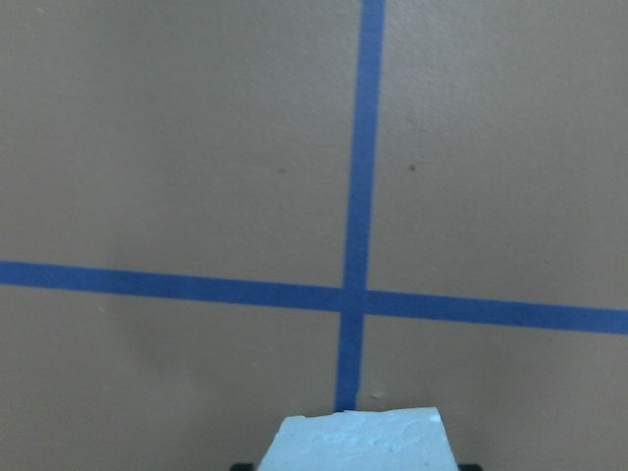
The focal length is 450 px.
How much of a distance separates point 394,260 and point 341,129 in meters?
0.060

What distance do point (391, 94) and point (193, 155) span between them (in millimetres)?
87

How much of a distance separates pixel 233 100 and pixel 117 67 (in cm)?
5.2

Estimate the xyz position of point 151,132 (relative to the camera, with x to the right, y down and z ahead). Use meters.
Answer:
(-0.069, -0.043, 0.192)

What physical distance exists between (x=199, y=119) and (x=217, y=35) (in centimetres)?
3.7

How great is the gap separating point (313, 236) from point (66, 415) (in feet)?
0.420

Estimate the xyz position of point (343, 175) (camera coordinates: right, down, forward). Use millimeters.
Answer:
(12, -25, 190)

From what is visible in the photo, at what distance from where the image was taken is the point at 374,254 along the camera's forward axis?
189 millimetres

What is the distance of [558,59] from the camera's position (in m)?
0.190

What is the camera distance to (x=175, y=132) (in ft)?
0.630

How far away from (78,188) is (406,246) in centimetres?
14.1

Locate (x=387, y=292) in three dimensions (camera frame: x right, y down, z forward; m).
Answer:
(0.030, 0.025, 0.189)

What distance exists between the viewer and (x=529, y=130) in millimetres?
190

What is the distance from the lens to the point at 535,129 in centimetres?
19.0

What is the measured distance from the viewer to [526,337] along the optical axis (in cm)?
18.7

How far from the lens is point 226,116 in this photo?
0.192 m

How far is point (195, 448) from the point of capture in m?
0.188

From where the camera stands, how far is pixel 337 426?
175mm
